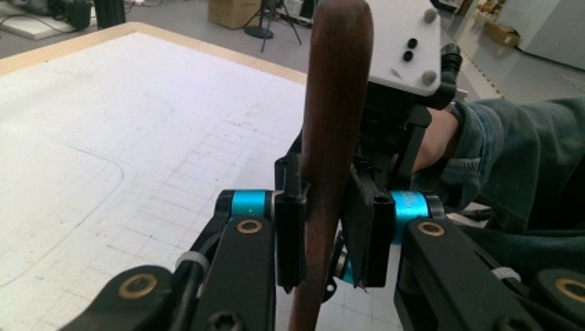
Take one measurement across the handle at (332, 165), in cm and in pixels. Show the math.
Physical span: about 1.4 cm
Edges: (301, 162), (350, 167)
Span in the image = sqrt((350 - 301)^2 + (167 - 162)^2) = 49 px
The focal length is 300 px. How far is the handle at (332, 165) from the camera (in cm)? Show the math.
Depth = focal length * physical span / span in the image = 300 * 1.4 / 49 = 8.6 cm
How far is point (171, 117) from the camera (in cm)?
38.0
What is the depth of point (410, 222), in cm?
7.3
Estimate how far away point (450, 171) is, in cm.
26.2
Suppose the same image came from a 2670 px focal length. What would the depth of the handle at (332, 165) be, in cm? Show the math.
Depth = focal length * physical span / span in the image = 2670 * 1.4 / 49 = 76.3 cm
